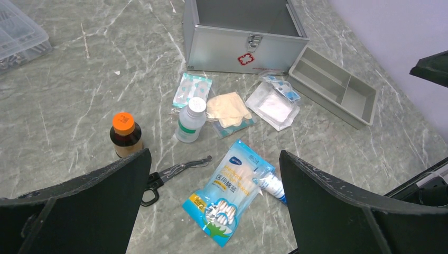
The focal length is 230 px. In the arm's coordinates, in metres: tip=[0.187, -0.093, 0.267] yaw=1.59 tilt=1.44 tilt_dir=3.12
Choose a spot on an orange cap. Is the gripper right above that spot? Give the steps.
Orange cap: pixel (123, 123)
Spot straight below the gripper: (176, 220)
Gap right in the image ≈ -0.094 m
Gap up in the image ≈ 0.104 m
Image right, in the arm's axes = (cos(yaw), sin(yaw)) = (cos(1.59), sin(1.59)) = (-0.019, 1.000)
Image up, in the arm's axes = (-sin(yaw), cos(yaw)) = (-1.000, -0.019)
Move = gap right × image right + gap up × image up = -0.094 × (-0.019, 1.000) + 0.104 × (-1.000, -0.019) = (-0.102, -0.096) m
Target = tip + move = (0.187, -0.093) + (-0.102, -0.096) = (0.085, -0.189) m
Length of the move = √((-0.102)² + (-0.096)²) = 0.140 m
Lined up (within 0.02 m)? 0.140 ≥ 0.02, so no
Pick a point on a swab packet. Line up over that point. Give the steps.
Swab packet: pixel (215, 206)
Spot straight below the gripper: (176, 220)
Gap right in the image ≈ 0.058 m
Gap up in the image ≈ 0.022 m
Image right, in the arm's axes = (cos(yaw), sin(yaw)) = (cos(1.59), sin(1.59)) = (-0.019, 1.000)
Image up, in the arm's axes = (-sin(yaw), cos(yaw)) = (-1.000, -0.019)
Move = gap right × image right + gap up × image up = 0.058 × (-0.019, 1.000) + 0.022 × (-1.000, -0.019) = (-0.023, 0.058) m
Target = tip + move = (0.187, -0.093) + (-0.023, 0.058) = (0.164, -0.035) m
Length of the move = √((-0.023)² + 0.058²) = 0.062 m
Lined up before the move (within 0.02 m)? 0.062 ≥ 0.02, so no
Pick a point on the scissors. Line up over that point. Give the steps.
Scissors: pixel (157, 178)
Spot straight below the gripper: (176, 220)
Gap right in the image ≈ -0.039 m
Gap up in the image ≈ 0.063 m
Image right, in the arm's axes = (cos(yaw), sin(yaw)) = (cos(1.59), sin(1.59)) = (-0.019, 1.000)
Image up, in the arm's axes = (-sin(yaw), cos(yaw)) = (-1.000, -0.019)
Move = gap right × image right + gap up × image up = -0.039 × (-0.019, 1.000) + 0.063 × (-1.000, -0.019) = (-0.062, -0.040) m
Target = tip + move = (0.187, -0.093) + (-0.062, -0.040) = (0.125, -0.133) m
Length of the move = √((-0.062)² + (-0.040)²) = 0.074 m
Lined up before the move (within 0.02 m)? 0.074 ≥ 0.02, so no
